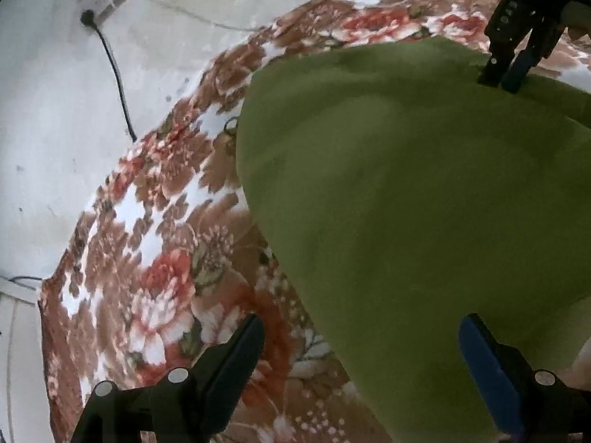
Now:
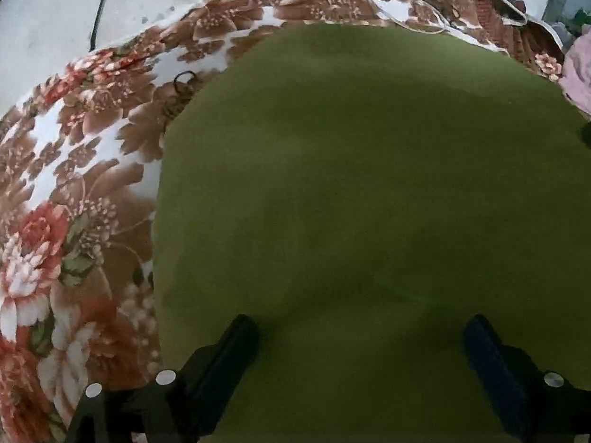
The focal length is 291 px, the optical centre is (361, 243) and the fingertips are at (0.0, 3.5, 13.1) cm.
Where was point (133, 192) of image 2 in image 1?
[236, 211]
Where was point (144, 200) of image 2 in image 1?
[247, 212]
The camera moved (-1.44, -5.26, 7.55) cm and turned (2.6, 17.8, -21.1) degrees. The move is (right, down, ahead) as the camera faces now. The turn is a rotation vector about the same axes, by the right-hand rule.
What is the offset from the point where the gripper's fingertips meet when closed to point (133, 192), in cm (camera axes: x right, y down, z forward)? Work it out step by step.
Match in image 1: (236, 211)
Lens distortion: too large to triangulate
Depth by eye ≈ 22.3 cm
Right of the camera ≈ -22.9 cm
Down from the camera ≈ -5.2 cm
From the fingertips = (right, down, depth) - fingertips = (-22.9, -5.2, 22.3) - (0.0, 3.5, 13.1) = (-22.9, -8.7, 9.2) cm
Between the fingers? no
